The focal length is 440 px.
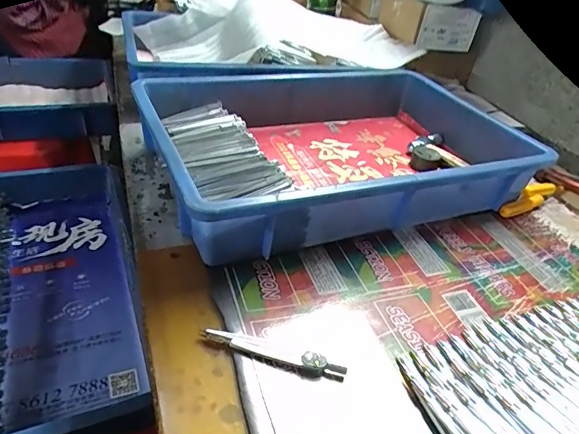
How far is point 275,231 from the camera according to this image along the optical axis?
0.388 meters

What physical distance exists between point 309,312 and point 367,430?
0.103 meters

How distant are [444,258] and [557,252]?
14.1cm

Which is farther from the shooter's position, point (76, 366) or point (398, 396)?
point (76, 366)

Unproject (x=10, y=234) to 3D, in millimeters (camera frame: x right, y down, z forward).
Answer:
(-393, 25, 620)

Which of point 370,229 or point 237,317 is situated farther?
point 370,229

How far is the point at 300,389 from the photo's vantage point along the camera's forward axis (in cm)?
31.7

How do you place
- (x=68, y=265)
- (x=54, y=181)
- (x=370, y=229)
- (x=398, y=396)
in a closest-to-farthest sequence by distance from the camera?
(x=398, y=396) → (x=370, y=229) → (x=68, y=265) → (x=54, y=181)

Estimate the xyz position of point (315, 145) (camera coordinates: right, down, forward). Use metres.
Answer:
(0.036, -0.099, 0.605)

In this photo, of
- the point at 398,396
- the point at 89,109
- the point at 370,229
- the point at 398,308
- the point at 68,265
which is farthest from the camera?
the point at 89,109

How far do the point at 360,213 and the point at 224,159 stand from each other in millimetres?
157

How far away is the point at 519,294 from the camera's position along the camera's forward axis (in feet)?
1.384

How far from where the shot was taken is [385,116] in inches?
28.03

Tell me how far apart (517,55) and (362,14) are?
32.7 cm

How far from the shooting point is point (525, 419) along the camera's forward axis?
29.2 centimetres

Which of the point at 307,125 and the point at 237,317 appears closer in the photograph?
the point at 237,317

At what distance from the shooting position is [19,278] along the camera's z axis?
57.2cm

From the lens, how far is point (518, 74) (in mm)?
717

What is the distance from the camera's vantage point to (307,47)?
28.06 inches

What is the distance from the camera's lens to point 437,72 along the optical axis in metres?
0.781

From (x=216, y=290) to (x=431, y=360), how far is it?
0.184 m

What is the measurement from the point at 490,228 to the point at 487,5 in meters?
0.407

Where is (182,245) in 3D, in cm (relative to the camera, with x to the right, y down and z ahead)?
(-10.1, 2.7, 41.6)
